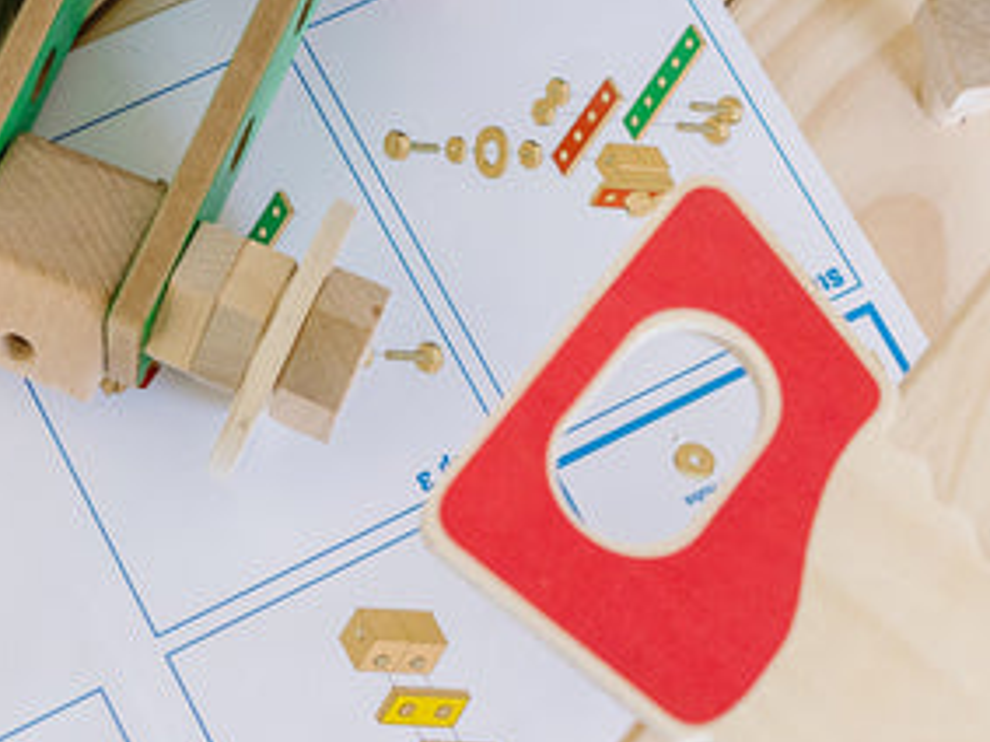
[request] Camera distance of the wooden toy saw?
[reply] 22.6 inches
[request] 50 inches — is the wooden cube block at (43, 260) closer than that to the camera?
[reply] yep
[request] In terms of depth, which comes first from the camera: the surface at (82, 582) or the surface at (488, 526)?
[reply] the surface at (488, 526)
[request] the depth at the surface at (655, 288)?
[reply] 22.7 inches
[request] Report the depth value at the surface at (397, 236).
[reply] 30.6 inches
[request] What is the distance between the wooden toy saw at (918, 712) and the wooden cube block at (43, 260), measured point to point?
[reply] 9.7 inches
